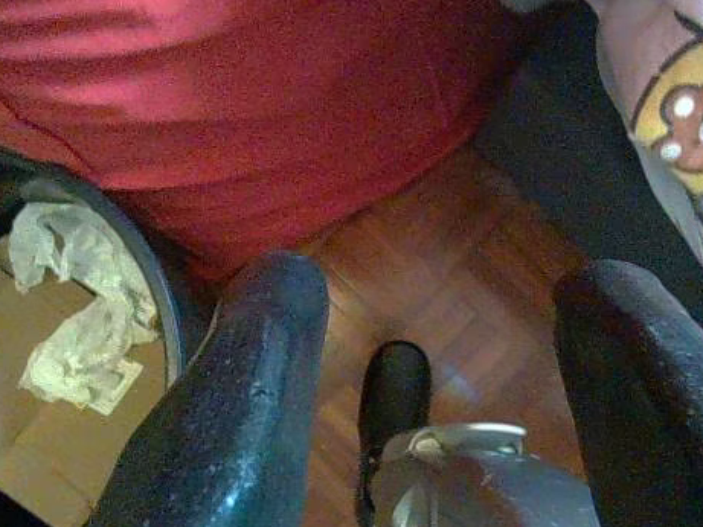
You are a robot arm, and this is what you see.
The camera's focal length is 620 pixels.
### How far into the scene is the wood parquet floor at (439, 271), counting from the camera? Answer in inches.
Maybe 26 in.

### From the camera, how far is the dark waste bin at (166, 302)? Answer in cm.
36 cm.

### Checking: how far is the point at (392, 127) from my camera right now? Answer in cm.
Around 49 cm.

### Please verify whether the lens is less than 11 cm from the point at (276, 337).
yes

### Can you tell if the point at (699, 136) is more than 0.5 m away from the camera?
no

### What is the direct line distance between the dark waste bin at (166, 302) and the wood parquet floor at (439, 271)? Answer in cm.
Best guess: 36 cm.

